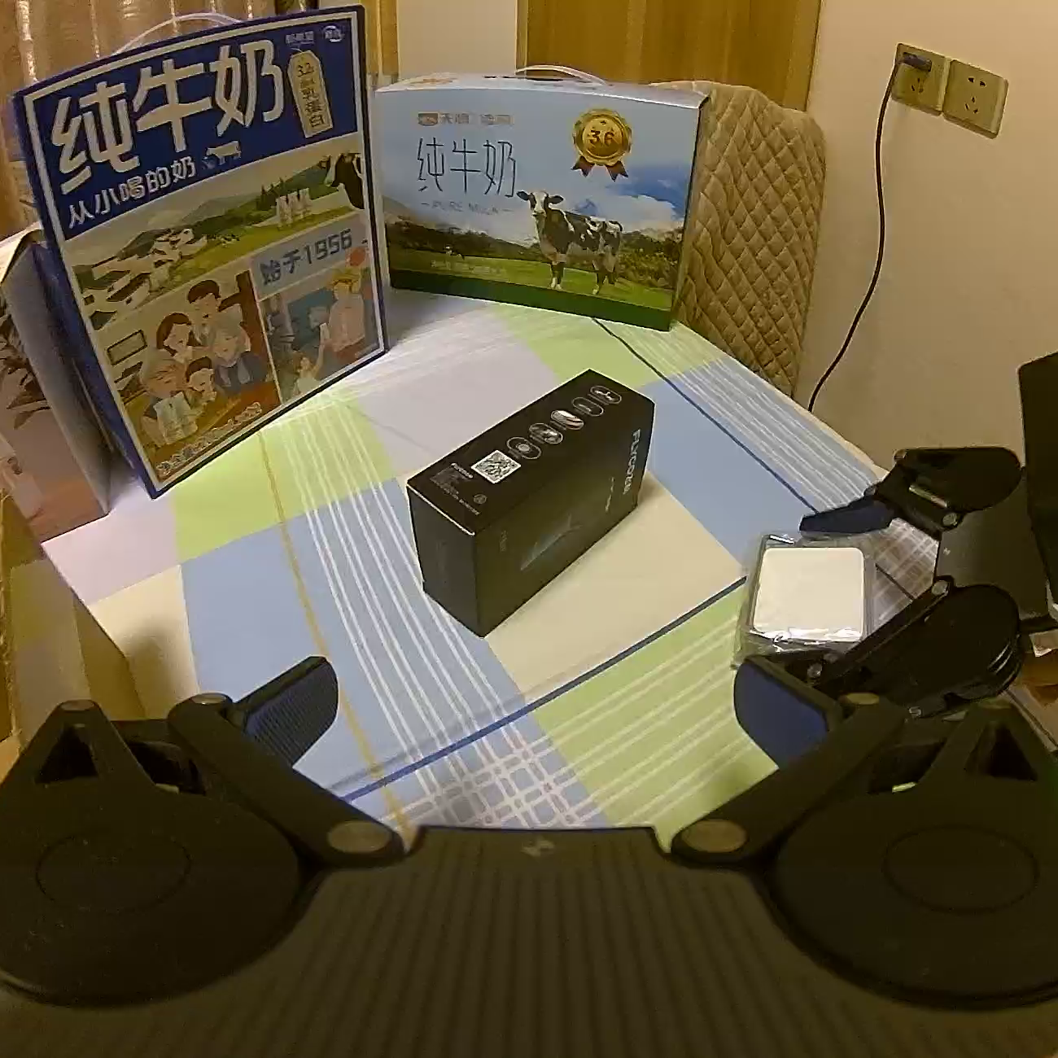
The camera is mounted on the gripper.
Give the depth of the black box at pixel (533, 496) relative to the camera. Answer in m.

The camera is 0.263 m from the black box at pixel (533, 496).

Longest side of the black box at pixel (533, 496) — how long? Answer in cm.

14.7 cm end to end.

